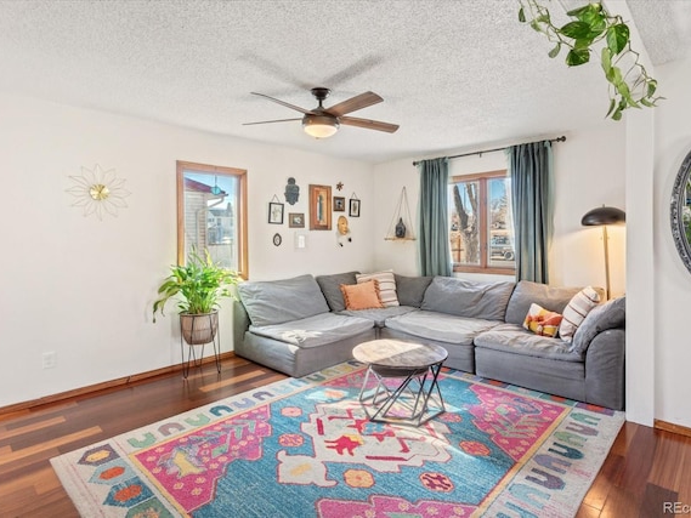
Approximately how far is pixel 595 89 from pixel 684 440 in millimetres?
2449

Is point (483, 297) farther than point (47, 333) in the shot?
Yes

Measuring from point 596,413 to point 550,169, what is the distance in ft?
8.17

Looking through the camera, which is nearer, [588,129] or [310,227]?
[588,129]

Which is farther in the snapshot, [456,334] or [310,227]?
[310,227]

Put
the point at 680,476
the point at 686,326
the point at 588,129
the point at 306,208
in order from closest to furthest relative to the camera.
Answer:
the point at 680,476, the point at 686,326, the point at 588,129, the point at 306,208

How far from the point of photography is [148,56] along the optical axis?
2.58 meters

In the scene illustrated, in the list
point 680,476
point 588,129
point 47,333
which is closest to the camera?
point 680,476

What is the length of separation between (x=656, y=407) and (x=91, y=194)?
4575mm

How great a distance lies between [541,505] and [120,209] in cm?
380

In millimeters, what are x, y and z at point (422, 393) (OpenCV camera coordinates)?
(601, 1057, 3323)

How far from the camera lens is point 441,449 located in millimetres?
2565

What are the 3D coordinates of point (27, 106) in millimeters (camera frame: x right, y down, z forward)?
(-2439, -1174, 3309)

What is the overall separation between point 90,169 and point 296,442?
2823 millimetres

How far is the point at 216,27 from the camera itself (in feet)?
7.37

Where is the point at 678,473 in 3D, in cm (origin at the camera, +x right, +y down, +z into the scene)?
(181, 117, 227)

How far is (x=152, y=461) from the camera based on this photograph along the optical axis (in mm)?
2488

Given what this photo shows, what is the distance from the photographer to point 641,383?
2807 mm

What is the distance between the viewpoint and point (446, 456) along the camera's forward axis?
2.49 metres

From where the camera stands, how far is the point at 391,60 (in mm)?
2618

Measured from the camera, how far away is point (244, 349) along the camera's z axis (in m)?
4.45

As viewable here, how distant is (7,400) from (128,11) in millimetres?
2975

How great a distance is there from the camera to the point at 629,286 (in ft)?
9.37
